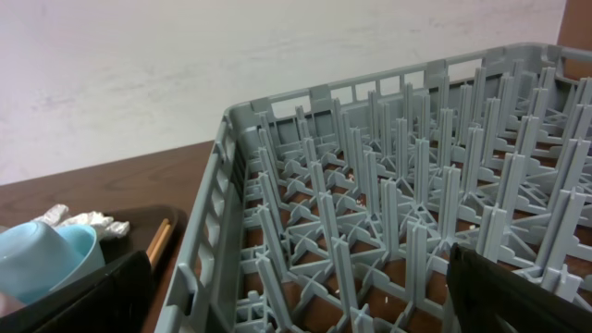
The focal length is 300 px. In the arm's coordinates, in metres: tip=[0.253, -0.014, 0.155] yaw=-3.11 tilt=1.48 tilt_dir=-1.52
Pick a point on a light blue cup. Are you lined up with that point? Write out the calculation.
Light blue cup: at (42, 254)
Spot straight below the gripper: below the picture
Error right in the picture ~ -0.258 m
Error up in the picture ~ 0.132 m
Picture right, in the arm's axes = (cos(yaw), sin(yaw)) = (cos(-3.11), sin(-3.11)) = (-1.000, -0.032)
Picture up, in the arm's axes = (-sin(yaw), cos(yaw)) = (0.032, -1.000)
Move = error right * picture right + error up * picture up = -0.258 * (-1.000, -0.032) + 0.132 * (0.032, -1.000) = (0.262, -0.124) m
Target = tip + move = (0.253, -0.014) + (0.262, -0.124) = (0.515, -0.138) m
Distance to move = sqrt(0.262**2 + (-0.124)**2) = 0.290 m
Lined up (within 0.02 m)? 0.290 >= 0.02, so no
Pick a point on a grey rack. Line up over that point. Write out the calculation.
Grey rack: at (371, 185)
Spot straight below the gripper: below the picture
Error right in the picture ~ 0.056 m
Error up in the picture ~ 0.188 m
Picture right, in the arm's axes = (cos(yaw), sin(yaw)) = (cos(-3.11), sin(-3.11)) = (-1.000, -0.032)
Picture up, in the arm's axes = (-sin(yaw), cos(yaw)) = (0.032, -1.000)
Move = error right * picture right + error up * picture up = 0.056 * (-1.000, -0.032) + 0.188 * (0.032, -1.000) = (-0.050, -0.190) m
Target = tip + move = (0.253, -0.014) + (-0.050, -0.190) = (0.203, -0.204) m
Distance to move = sqrt((-0.050)**2 + (-0.190)**2) = 0.196 m
Lined up before moving (within 0.02 m)? 0.196 >= 0.02, so no
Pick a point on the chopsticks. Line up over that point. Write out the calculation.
Chopsticks: at (159, 241)
Spot straight below the gripper: below the picture
Error right in the picture ~ -0.198 m
Error up in the picture ~ 0.200 m
Picture right, in the arm's axes = (cos(yaw), sin(yaw)) = (cos(-3.11), sin(-3.11)) = (-1.000, -0.032)
Picture up, in the arm's axes = (-sin(yaw), cos(yaw)) = (0.032, -1.000)
Move = error right * picture right + error up * picture up = -0.198 * (-1.000, -0.032) + 0.200 * (0.032, -1.000) = (0.204, -0.194) m
Target = tip + move = (0.253, -0.014) + (0.204, -0.194) = (0.457, -0.208) m
Distance to move = sqrt(0.204**2 + (-0.194)**2) = 0.282 m
Lined up before moving (within 0.02 m)? 0.282 >= 0.02, so no
